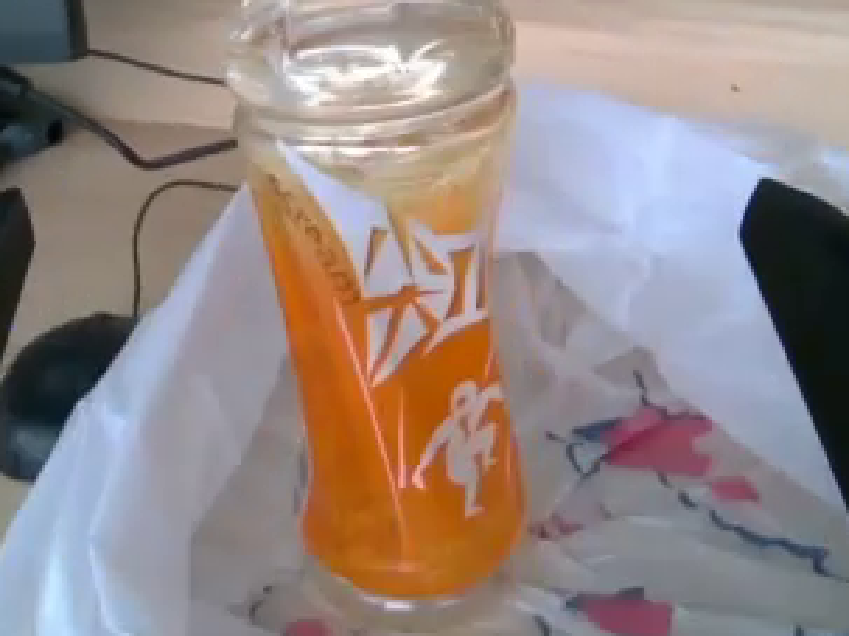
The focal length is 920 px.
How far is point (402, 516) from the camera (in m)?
0.234
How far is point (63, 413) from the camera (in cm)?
35.4
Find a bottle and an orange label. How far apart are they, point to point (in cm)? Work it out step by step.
Bottle: pixel (371, 40), depth ~ 18.0 cm
Orange label: pixel (382, 261), depth ~ 19.9 cm
Gap in the image plane ~ 4.4 cm
Depth gap = 19.9 - 18.0 = 1.9 cm
Distance = sqrt(gap in the image plane**2 + depth gap**2) = sqrt(4.4**2 + 1.9**2) = 4.8 cm
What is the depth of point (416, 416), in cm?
21.9
